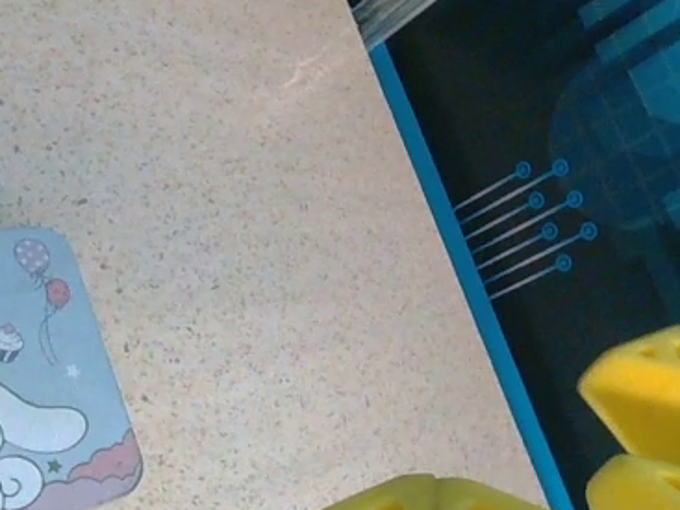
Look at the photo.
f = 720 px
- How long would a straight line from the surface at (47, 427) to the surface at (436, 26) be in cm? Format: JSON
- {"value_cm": 66.8}
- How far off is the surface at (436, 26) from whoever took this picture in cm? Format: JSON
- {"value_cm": 83.9}
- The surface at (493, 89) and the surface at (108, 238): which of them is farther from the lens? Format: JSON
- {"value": "surface at (493, 89)"}
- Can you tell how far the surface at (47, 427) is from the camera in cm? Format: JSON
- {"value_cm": 31.4}
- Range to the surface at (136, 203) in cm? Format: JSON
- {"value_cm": 49.7}
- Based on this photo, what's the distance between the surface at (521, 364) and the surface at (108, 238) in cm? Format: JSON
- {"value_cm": 47.4}
